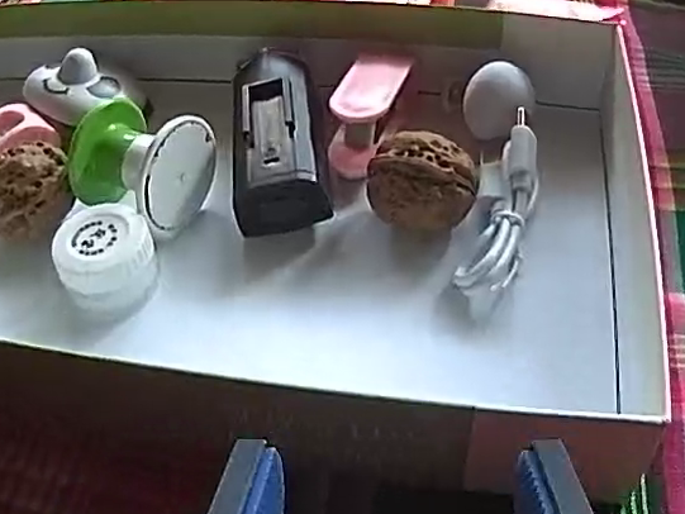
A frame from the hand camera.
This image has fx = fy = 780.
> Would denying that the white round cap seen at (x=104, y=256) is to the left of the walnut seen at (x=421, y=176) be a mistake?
yes
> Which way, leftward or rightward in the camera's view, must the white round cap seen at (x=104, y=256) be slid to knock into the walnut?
rightward
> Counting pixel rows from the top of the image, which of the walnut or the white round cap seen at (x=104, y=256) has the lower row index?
the walnut
